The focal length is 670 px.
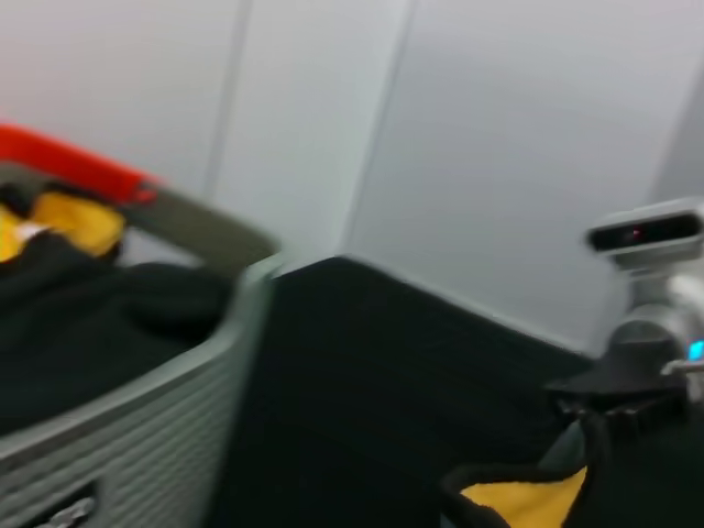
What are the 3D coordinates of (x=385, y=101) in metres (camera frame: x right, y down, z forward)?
(0.059, -0.240, 0.975)

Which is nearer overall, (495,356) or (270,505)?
(270,505)

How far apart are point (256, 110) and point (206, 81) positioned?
0.092 m

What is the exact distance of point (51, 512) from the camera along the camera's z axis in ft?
0.772

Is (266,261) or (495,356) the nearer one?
(266,261)

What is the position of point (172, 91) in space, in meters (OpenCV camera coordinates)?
(-0.154, -0.156, 0.600)

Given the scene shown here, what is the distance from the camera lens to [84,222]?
0.401m

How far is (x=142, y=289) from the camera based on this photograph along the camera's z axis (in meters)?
0.288

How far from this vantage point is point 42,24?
1.577 ft

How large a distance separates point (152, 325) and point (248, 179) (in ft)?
1.603

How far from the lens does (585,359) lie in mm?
923

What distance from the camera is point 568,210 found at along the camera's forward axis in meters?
0.929

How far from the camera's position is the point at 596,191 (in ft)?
3.000

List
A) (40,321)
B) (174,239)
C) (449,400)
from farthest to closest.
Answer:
(449,400) → (174,239) → (40,321)

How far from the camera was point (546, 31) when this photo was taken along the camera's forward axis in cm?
89.7

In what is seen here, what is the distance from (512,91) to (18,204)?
69.5 cm

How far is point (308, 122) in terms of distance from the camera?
826 millimetres

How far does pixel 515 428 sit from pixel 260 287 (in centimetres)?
43.1

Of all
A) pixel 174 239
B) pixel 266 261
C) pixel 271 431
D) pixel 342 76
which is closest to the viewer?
pixel 266 261

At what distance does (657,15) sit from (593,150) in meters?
0.181

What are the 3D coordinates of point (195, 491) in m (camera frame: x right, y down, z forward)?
(-0.077, 0.115, 0.347)

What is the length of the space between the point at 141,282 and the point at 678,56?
0.814m

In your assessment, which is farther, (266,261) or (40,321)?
(266,261)
